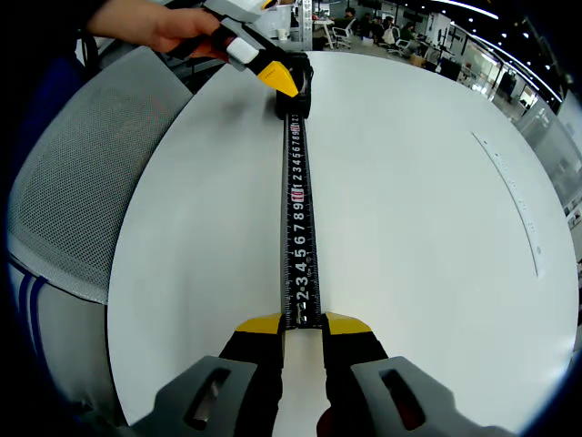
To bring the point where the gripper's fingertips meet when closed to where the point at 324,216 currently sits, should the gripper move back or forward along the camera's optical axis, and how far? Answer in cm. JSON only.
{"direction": "forward", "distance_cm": 3.9}

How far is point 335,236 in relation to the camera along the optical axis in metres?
0.156

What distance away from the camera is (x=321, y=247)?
0.152 meters

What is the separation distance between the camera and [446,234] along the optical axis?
0.493 ft

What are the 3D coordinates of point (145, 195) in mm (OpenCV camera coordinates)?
(-197, -36, 188)

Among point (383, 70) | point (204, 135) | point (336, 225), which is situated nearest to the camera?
point (336, 225)

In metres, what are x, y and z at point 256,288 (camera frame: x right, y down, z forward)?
(-0.032, 0.049, 0.139)

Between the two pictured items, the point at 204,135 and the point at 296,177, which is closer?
the point at 296,177

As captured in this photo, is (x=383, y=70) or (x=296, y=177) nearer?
(x=296, y=177)

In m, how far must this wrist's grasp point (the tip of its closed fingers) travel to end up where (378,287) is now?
0.061

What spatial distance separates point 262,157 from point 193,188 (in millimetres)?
83

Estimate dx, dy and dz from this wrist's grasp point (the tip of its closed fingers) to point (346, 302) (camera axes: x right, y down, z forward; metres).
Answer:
(0.031, -0.003, 0.006)

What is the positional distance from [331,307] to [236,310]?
0.071m

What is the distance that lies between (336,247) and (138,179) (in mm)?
306

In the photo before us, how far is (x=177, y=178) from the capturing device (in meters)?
0.195

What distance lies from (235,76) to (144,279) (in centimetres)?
45.7

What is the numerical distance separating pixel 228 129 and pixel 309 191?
0.539 feet

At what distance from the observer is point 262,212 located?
168mm

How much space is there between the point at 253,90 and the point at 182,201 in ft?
0.819

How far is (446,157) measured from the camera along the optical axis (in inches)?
7.82

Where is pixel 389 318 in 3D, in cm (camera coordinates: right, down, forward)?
(7.0, 7.3, 12.4)

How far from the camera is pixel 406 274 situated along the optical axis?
138 mm

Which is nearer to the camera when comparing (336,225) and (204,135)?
(336,225)

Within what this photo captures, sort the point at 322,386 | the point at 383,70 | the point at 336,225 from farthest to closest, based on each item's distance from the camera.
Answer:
1. the point at 383,70
2. the point at 336,225
3. the point at 322,386

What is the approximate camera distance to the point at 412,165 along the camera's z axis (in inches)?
7.46

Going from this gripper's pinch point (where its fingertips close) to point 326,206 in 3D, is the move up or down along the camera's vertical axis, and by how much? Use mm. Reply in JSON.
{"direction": "up", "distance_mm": 77}

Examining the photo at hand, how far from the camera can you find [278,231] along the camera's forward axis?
0.522 feet
